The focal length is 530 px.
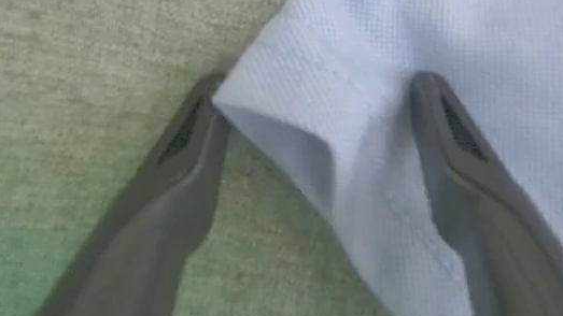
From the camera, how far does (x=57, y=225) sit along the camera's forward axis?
0.304ft

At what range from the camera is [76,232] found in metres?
0.094

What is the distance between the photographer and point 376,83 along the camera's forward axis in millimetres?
97

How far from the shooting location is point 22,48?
8.4cm

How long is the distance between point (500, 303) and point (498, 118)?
0.044 meters

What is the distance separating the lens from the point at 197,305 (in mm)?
102

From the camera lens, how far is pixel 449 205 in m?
0.084

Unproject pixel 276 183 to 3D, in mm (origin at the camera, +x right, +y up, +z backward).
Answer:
(-1, -4, -100)

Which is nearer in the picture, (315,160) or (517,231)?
(517,231)

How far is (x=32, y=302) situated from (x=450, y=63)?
8.6 centimetres

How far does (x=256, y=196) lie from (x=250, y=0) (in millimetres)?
36

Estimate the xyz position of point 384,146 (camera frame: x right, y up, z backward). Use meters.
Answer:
(0.019, 0.002, -0.100)

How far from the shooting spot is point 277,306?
0.106 m

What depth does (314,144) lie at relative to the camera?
9.3 cm

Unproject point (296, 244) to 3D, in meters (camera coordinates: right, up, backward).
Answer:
(0.003, -0.016, -0.104)

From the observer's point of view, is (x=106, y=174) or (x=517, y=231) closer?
(x=517, y=231)

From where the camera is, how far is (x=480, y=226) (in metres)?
0.075

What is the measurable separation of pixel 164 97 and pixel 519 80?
68mm
